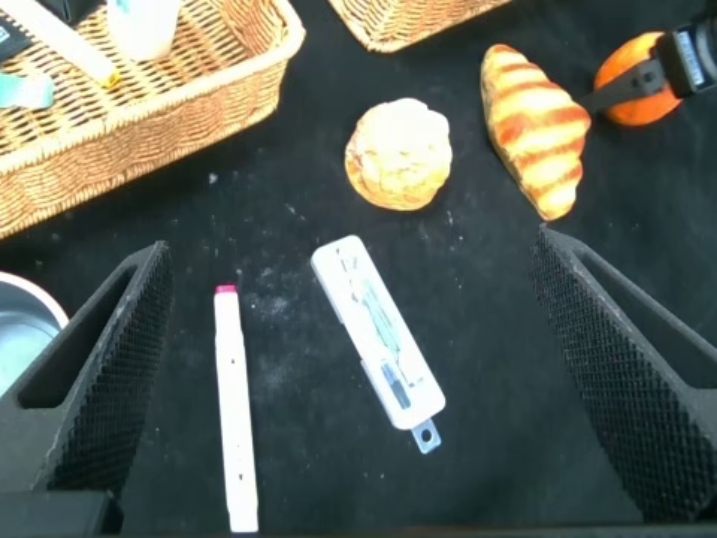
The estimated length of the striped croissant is 14 cm.
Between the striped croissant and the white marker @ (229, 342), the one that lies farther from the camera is the striped croissant.
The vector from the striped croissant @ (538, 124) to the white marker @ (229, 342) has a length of 28 cm.
